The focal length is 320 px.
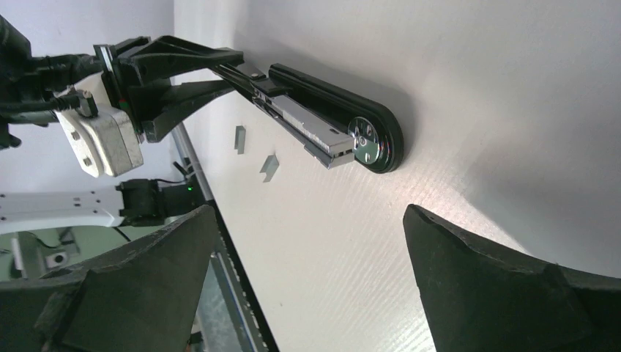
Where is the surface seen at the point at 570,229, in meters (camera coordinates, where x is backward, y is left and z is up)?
(-0.115, -0.094, -0.020)

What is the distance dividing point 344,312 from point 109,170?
0.202 m

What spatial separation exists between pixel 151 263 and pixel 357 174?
149 millimetres

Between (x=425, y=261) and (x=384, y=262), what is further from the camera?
(x=384, y=262)

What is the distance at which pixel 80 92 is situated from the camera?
0.668 feet

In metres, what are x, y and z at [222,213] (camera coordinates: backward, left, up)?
(-0.526, 0.151, -0.061)

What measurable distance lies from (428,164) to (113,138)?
0.644 feet

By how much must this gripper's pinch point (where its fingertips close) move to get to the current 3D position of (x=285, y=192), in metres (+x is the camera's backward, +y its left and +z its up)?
(-0.163, 0.025, 0.001)

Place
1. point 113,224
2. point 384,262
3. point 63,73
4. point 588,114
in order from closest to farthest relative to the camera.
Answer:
point 588,114, point 384,262, point 63,73, point 113,224

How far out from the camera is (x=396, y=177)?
0.184 m

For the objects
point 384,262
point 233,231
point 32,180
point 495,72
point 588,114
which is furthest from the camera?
point 32,180

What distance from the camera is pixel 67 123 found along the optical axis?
198 mm

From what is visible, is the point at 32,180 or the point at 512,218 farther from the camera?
the point at 32,180

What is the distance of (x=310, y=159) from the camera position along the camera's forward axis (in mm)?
263

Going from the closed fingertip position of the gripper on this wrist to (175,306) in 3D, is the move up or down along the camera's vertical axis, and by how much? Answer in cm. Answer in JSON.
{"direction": "down", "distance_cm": 2.6}

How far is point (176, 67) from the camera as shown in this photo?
0.270 metres

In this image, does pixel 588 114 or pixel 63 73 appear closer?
pixel 588 114

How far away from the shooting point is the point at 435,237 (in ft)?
0.370

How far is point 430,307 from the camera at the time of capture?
11.8 centimetres

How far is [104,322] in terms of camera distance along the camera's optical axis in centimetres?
6.9

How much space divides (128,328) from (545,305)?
94 mm

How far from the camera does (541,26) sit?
0.114 m

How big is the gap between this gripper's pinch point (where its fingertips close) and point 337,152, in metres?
0.046

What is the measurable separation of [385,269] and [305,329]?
15.8cm

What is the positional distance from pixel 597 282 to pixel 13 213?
63.0cm

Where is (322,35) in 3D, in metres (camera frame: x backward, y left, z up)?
(-0.226, -0.007, 0.101)

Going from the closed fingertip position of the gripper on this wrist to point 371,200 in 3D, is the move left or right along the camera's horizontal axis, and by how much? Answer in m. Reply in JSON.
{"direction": "right", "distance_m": 0.040}
